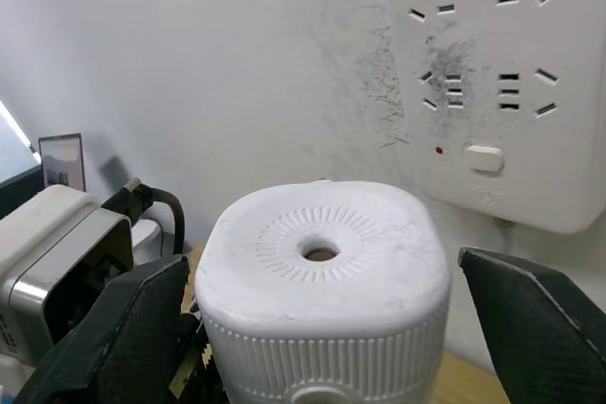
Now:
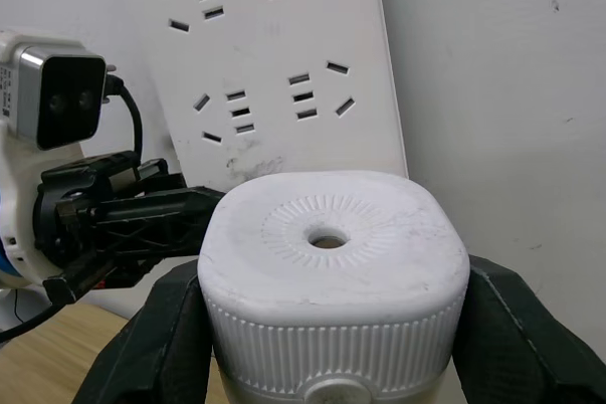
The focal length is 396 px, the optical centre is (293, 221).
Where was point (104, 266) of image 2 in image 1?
moved
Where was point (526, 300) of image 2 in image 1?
on the gripper
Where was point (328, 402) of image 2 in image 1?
on the gripper
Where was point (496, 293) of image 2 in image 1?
on the gripper
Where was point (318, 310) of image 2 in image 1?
moved
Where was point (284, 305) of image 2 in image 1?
moved
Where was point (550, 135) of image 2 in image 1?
out of view
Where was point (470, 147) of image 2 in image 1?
out of view
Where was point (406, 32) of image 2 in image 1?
out of view
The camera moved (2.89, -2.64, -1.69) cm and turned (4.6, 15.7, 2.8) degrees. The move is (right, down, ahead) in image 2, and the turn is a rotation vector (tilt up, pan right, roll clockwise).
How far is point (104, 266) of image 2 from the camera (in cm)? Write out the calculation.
Match in image 1: it moved, so can't triangulate
Depth by eye: about 17.8 cm
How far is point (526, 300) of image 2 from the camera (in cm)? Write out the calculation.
Match in image 1: it moves with the camera, so can't triangulate
Depth by eye: about 7.1 cm
